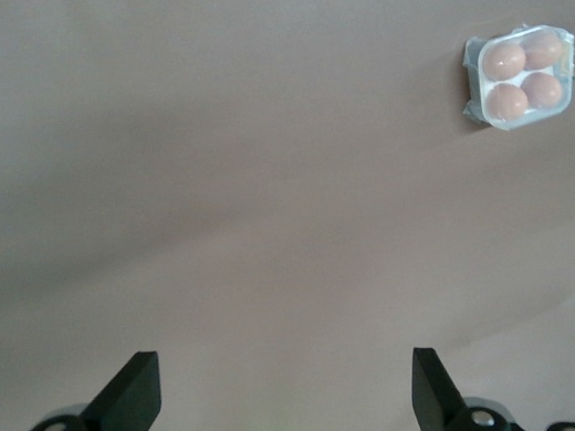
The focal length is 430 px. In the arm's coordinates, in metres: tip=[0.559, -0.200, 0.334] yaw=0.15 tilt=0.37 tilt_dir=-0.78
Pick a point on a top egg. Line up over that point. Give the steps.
Top egg: at (504, 61)
Going straight down, the gripper lands at: (234, 142)
Offset right in the image ≈ 0.291 m
Offset up in the image ≈ 0.079 m
Image right, in the arm's axes = (cos(yaw), sin(yaw)) = (cos(0.15), sin(0.15)) = (0.989, 0.149)
Image up, in the arm's axes = (-sin(yaw), cos(yaw)) = (-0.149, 0.989)
Move = offset right × image right + offset up × image up = 0.291 × (0.989, 0.149) + 0.079 × (-0.149, 0.989) = (0.276, 0.121) m
Goal = tip + move = (0.559, -0.200) + (0.276, 0.121) = (0.835, -0.079) m
Length of the move = √(0.276² + 0.121²) = 0.301 m
Lined up before moving (within 0.02 m)? 0.301 ≥ 0.02, so no
